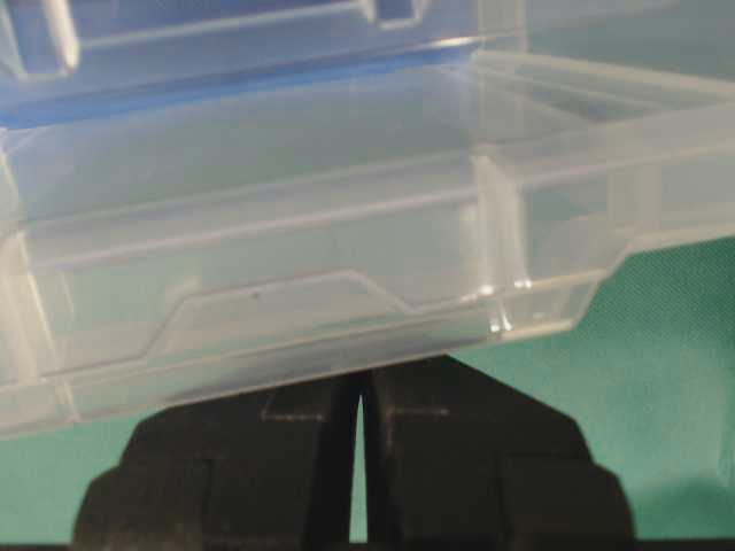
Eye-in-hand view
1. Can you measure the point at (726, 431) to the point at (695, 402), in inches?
about 0.8 inches
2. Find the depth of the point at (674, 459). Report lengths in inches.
about 12.4 inches
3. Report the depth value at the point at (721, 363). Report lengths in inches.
about 11.9 inches
